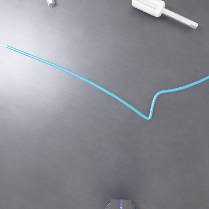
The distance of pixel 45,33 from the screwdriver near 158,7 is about 6.3 inches.
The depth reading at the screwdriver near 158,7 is 10.4 inches.
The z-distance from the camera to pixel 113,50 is 11.4 inches.
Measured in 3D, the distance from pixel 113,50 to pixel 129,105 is 3.2 inches.
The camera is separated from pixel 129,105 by 11.4 inches.
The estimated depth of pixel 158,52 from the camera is 11.3 inches.
